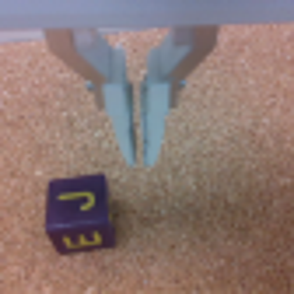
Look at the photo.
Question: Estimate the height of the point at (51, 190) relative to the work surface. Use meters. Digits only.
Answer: 0.035

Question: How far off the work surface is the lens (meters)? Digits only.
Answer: 0.220

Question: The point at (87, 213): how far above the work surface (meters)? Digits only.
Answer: 0.033

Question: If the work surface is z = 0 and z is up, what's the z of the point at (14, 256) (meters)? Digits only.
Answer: 0.000

